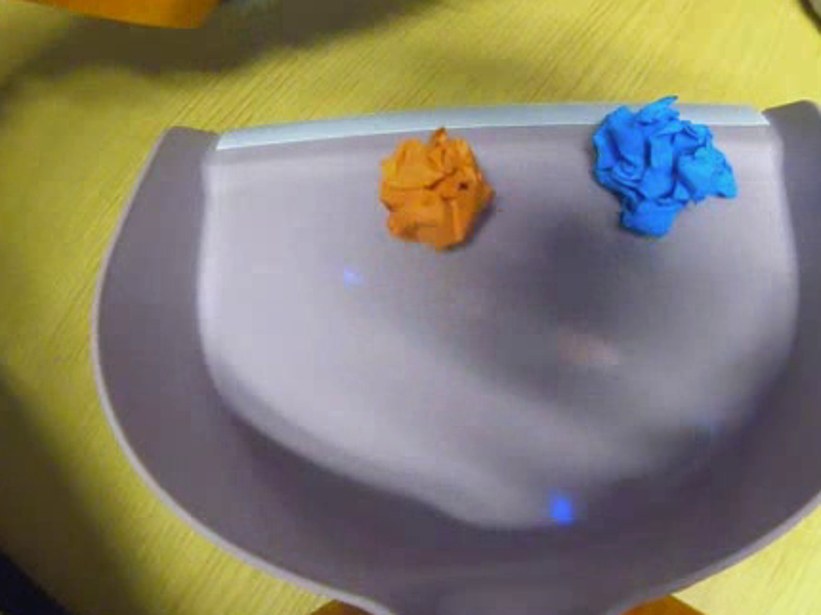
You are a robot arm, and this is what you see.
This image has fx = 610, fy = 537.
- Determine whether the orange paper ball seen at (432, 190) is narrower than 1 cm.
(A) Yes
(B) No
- B
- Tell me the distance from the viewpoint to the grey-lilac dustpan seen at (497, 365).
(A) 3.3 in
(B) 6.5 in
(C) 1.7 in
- B
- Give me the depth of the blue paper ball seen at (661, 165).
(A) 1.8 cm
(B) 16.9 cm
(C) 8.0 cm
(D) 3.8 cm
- B
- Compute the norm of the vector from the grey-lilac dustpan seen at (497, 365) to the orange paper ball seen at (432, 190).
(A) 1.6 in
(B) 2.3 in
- B
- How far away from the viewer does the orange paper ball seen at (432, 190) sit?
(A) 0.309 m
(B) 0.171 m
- B
